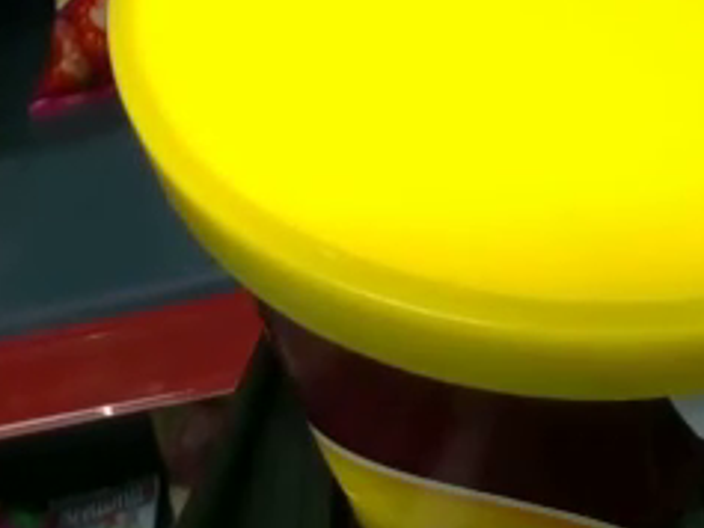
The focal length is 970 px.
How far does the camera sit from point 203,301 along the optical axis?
1.176ft

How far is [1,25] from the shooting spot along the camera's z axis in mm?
574

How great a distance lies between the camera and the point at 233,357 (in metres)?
0.36

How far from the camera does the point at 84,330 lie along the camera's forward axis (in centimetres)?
36.2

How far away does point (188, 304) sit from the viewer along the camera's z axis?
35.9 cm

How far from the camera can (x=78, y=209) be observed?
43.4 cm

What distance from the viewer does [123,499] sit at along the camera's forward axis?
32.05 inches
